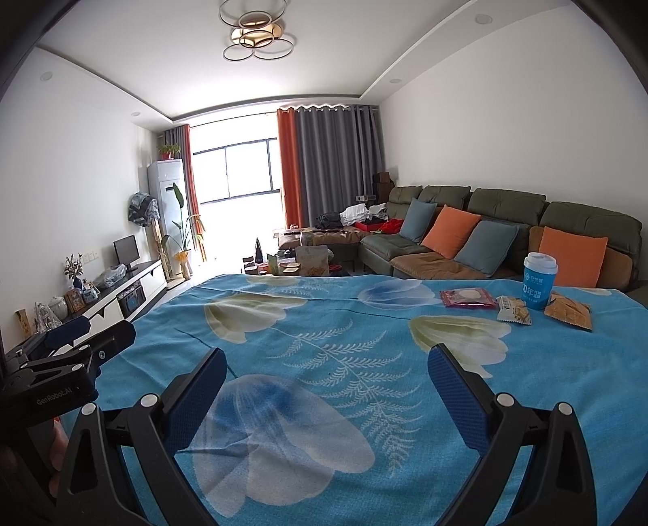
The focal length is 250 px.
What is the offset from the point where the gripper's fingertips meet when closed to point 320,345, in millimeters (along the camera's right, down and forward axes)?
(-7, 35, 138)

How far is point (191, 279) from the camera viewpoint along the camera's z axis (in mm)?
2998

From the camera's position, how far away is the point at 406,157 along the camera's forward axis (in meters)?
2.909

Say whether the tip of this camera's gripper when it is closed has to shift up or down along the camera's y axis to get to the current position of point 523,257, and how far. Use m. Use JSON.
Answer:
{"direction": "up", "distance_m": 0.170}

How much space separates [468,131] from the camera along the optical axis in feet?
5.418

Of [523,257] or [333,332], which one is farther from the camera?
[523,257]

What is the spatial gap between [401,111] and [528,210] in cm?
240.5

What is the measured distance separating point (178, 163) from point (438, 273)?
3515 millimetres

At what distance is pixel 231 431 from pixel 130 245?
3.001 meters

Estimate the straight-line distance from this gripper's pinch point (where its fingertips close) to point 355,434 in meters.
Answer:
0.083

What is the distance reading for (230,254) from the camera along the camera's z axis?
3798 mm

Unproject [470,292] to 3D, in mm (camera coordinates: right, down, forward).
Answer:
(223, 18, 338)

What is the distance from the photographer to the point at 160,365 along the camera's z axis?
228 millimetres

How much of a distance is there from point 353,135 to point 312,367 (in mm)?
3925

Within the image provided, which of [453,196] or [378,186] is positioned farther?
[378,186]

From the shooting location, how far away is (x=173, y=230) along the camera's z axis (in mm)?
2883

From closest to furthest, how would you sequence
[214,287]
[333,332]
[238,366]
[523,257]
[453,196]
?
[238,366], [333,332], [214,287], [523,257], [453,196]

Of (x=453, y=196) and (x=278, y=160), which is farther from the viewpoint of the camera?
(x=278, y=160)

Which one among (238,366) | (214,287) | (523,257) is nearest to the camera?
(238,366)

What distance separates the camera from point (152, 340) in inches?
10.89

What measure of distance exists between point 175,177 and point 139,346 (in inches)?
137.93

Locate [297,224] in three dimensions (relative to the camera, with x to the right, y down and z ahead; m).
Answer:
(-0.438, -0.842, 3.666)

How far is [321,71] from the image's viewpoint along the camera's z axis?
2119 millimetres

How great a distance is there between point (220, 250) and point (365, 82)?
3.362m

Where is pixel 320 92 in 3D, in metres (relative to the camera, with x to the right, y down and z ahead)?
(-0.074, -2.661, 2.769)

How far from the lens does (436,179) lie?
234.5cm

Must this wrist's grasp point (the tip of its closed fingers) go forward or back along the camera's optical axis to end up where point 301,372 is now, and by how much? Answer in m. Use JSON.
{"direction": "forward", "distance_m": 0.098}
